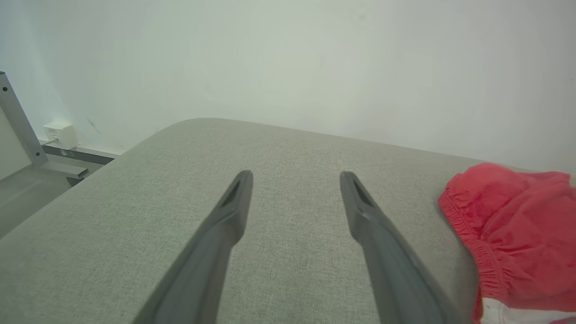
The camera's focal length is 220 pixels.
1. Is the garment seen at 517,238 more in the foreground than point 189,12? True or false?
True
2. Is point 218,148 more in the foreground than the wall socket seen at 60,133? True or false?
True
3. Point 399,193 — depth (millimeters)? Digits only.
305
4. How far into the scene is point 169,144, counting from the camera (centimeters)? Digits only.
38.7
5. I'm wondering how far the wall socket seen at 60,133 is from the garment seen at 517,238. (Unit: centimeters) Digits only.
122.4
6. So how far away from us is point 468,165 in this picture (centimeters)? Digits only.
40.9
